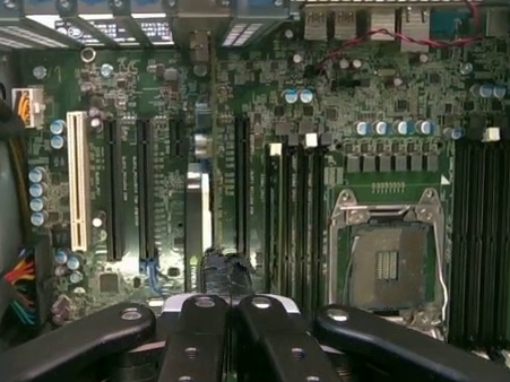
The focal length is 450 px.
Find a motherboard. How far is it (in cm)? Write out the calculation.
Pixel: (291, 152)
Edges: (29, 192), (497, 171)
Apparent span = √((497 − 29)² + (192 − 171)²) = 468 px
True span ≈ 29.9 cm
Distance = focal length × true span / apparent span = 450 × 29.9 / 468 = 28.8 cm
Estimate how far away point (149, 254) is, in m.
0.285
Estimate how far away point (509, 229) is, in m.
0.291
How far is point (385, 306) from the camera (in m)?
0.293
